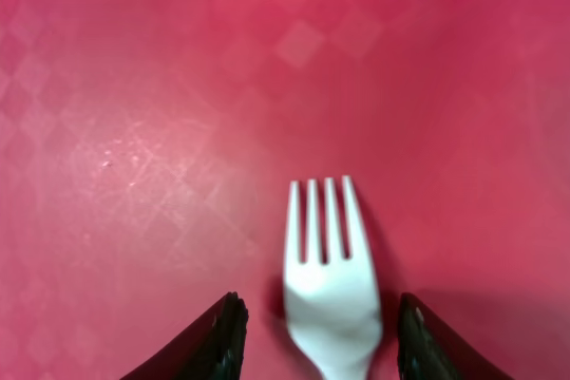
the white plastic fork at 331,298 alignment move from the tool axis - 0.4 cm to the right, then 0.5 cm up
